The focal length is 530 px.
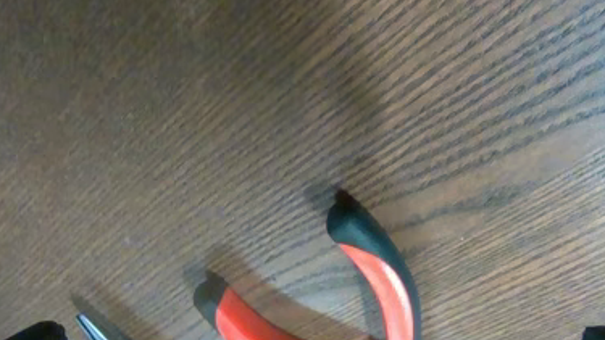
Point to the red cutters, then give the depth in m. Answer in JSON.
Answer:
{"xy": [386, 298], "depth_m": 0.159}

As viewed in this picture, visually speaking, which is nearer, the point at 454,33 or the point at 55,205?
the point at 454,33

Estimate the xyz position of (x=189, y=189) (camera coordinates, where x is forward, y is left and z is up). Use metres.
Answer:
(0.173, 0.037, -0.006)

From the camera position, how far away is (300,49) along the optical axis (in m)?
0.142

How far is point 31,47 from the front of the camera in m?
0.161

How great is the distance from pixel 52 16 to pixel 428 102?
0.367 ft

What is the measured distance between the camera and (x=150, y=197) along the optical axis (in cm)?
17.8

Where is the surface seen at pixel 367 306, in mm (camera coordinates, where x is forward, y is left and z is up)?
(179, -22, -47)

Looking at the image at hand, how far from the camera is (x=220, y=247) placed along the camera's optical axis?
18.2 centimetres

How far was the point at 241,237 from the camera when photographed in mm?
177

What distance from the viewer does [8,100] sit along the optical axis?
0.173 metres

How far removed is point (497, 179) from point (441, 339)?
0.065 m

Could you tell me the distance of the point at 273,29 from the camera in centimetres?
14.1

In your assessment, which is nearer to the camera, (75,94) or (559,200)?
(559,200)

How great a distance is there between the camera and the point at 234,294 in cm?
18.6

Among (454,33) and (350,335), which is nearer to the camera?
(454,33)

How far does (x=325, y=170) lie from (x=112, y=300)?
0.107 meters

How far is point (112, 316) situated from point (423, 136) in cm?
14.5
